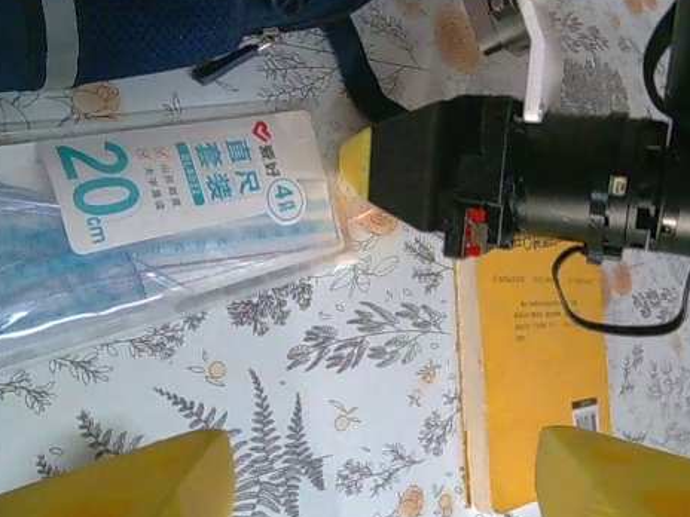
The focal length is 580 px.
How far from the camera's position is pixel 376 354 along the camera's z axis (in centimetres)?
31.3

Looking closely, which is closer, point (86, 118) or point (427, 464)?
point (86, 118)

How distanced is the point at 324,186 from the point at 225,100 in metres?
0.065

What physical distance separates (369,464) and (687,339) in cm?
38.4

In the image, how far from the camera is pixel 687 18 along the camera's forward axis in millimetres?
176

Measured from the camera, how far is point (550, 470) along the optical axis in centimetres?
8.6

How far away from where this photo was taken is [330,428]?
292 millimetres

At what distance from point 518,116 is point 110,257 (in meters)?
0.176

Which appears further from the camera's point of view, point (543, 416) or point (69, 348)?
point (543, 416)

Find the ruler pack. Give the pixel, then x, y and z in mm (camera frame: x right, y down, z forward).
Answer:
[192, 189], at (-67, -31, 259)

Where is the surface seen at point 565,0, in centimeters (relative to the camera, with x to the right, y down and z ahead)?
(18.5, -21.6, 46.8)

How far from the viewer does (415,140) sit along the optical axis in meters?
0.254

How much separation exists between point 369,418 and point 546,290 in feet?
0.510

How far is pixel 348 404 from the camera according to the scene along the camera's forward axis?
30.0 cm

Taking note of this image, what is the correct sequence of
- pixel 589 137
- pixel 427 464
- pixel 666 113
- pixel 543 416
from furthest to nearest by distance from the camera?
1. pixel 543 416
2. pixel 427 464
3. pixel 589 137
4. pixel 666 113

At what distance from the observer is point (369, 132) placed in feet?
0.895

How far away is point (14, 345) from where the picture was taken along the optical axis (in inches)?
8.54

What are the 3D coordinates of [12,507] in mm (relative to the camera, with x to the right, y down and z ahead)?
(-39, 29, 70)
